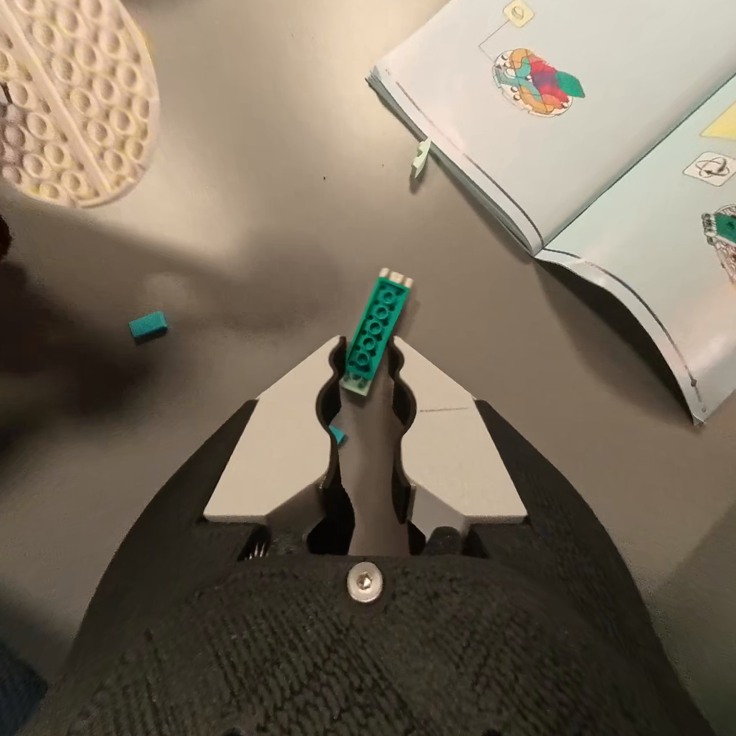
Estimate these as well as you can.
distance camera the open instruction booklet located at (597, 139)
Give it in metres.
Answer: 0.152 m.
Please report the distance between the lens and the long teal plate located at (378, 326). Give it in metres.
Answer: Close to 0.150 m.
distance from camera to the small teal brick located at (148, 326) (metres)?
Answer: 0.153 m.
